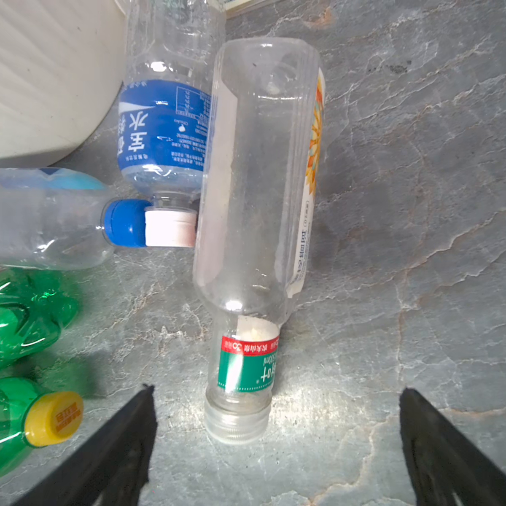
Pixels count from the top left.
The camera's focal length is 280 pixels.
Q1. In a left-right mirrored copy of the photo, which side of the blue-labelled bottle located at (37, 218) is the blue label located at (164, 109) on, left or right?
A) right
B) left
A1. B)

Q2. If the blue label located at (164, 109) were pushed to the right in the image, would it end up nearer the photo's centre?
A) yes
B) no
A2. A)

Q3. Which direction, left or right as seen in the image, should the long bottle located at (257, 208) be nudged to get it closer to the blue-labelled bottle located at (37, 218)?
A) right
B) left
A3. B)

